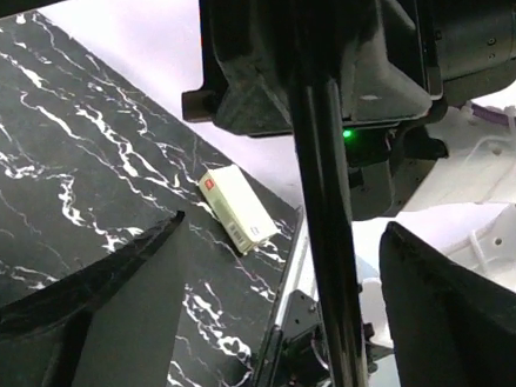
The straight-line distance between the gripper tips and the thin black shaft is 6 centimeters.
